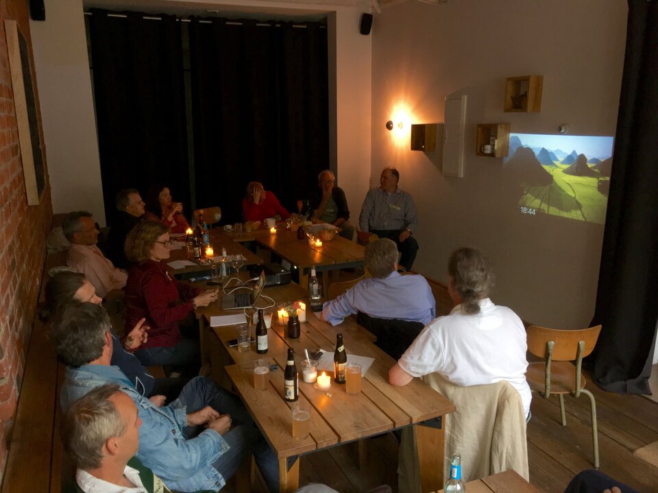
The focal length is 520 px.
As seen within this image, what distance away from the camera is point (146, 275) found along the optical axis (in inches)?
118

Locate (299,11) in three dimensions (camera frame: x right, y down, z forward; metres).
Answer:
(-0.35, -2.82, 6.26)

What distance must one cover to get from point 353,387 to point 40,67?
5.00 m

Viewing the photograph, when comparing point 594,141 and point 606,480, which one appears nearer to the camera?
point 606,480

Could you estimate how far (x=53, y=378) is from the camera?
2344 millimetres

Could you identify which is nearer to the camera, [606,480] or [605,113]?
[606,480]

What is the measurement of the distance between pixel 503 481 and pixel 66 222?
3.18m

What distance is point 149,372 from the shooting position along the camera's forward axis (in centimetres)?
298

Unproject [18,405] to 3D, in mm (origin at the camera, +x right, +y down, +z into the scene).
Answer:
(-1233, 629, 2076)

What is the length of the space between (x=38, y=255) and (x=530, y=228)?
3.87 m

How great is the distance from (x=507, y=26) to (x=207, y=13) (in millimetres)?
3461

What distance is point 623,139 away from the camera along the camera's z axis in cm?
352

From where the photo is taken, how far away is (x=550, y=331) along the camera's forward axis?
106 inches

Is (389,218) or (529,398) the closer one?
(529,398)

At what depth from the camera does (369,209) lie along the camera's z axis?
5.79 meters

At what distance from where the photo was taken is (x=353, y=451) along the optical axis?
2.99 metres

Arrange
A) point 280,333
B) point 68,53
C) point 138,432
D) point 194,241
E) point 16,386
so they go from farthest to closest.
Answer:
point 68,53 → point 194,241 → point 280,333 → point 16,386 → point 138,432

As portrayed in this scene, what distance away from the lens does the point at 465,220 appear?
17.6 ft

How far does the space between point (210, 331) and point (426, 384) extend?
151cm

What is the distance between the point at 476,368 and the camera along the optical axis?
6.95ft

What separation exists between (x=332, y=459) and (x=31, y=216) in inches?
96.6

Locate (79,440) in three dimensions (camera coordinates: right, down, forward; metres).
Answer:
(-0.69, 0.53, 1.44)

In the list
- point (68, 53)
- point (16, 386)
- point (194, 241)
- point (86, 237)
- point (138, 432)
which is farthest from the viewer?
point (68, 53)
